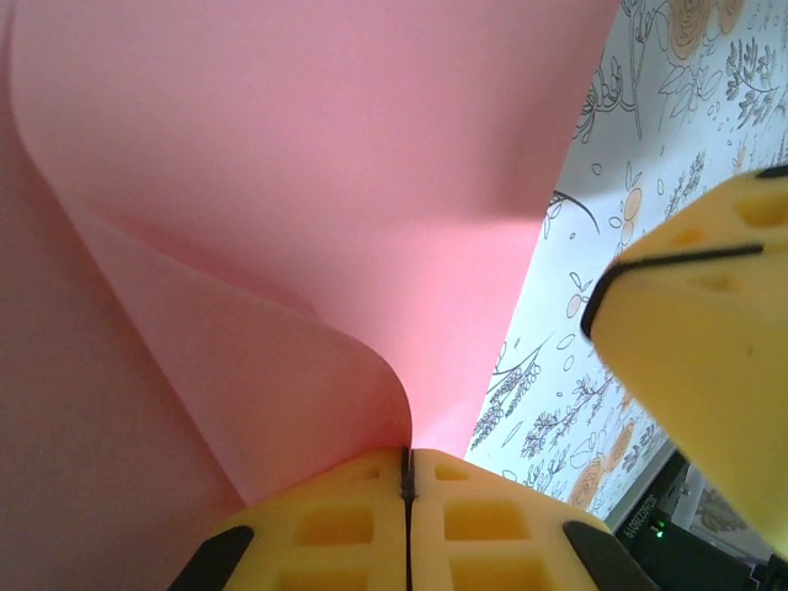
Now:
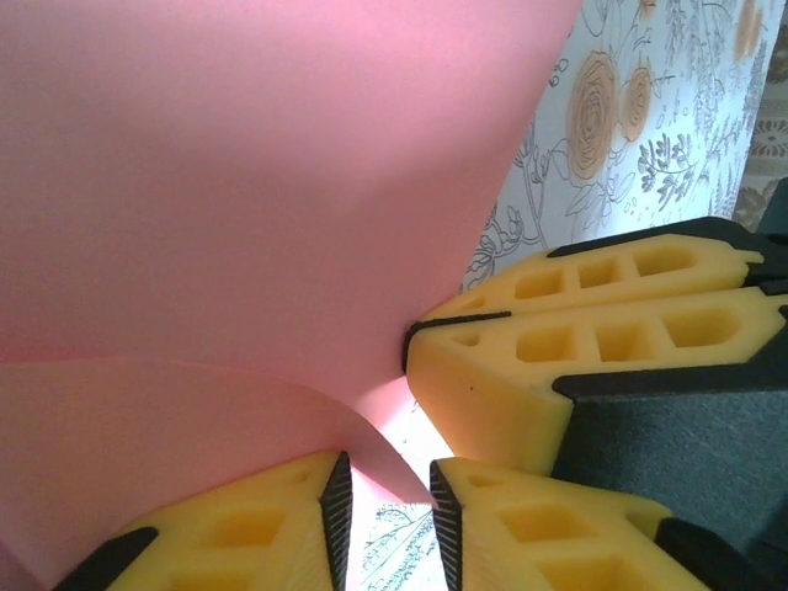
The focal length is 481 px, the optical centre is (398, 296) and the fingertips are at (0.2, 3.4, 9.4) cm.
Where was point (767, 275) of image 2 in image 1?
out of view
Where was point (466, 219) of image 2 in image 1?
[576, 54]
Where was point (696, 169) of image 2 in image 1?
[775, 95]
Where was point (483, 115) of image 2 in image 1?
out of view
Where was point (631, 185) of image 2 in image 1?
[717, 85]
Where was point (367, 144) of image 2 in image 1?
out of view
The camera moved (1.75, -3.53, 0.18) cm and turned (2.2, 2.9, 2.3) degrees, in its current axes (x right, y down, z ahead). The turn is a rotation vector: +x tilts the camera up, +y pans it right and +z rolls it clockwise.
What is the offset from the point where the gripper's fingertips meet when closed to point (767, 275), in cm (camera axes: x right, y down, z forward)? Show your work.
Match in image 1: out of view, so can't triangulate
Depth by eye ≈ 8.0 cm
Right of the camera = (x - centre x) · depth / focal length = (767 - 398) · 8.0 / 481 = 6.1 cm
Down from the camera = (y - centre y) · depth / focal length = (275 - 296) · 8.0 / 481 = -0.3 cm
From the fingertips = (right, down, depth) - fingertips = (6.1, -0.3, 8.0) - (0.2, 3.4, 9.4) = (5.9, -3.7, -1.4) cm
Would the fingertips close on that exact spot? no
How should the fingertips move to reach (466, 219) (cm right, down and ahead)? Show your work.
Match in image 1: (576, 54)
Lens distortion: small
Corrected for the turn = (576, 54) rotated by (-2.2, -2.9, -2.3) degrees = (537, 74)
Disparity in y = 74 - 219 = -145 px
Pixels from centre = 74 - 296 = -222 px
Depth = (focal length · move down - pixels from centre · move ahead) / disparity = (481 · (-3.53) - (-222) · 0.18) / (-145) = (-1697.93 - (-39.96)) / (-145) = -1657.97 / (-145) = 11.4 cm
Right of the camera = (x - centre x) · depth / focal length = (466 - 398) · 11.4 / 481 = 1.6 cm
Down from the camera = (y - centre y) · depth / focal length = (219 - 296) · 11.4 / 481 = -1.8 cm
From the fingertips = (right, down, depth) - fingertips = (1.6, -1.8, 11.4) - (0.2, 3.4, 9.4) = (1.4, -5.2, 2.0) cm
Would the fingertips close on that exact spot? no
